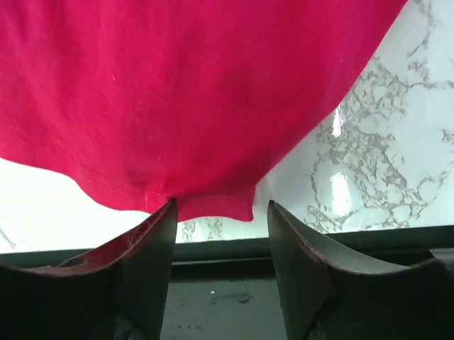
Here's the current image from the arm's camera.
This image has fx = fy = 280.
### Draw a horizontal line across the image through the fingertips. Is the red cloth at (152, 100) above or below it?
In the image, the red cloth at (152, 100) is above the fingertips.

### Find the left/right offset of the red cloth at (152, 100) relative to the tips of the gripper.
The lateral move that lines the hand up with the red cloth at (152, 100) is 3.2 cm left.

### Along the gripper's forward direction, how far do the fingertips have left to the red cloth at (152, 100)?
Projected onto the approach axis, the distance from the fingertips to the red cloth at (152, 100) comes to 2.8 cm.

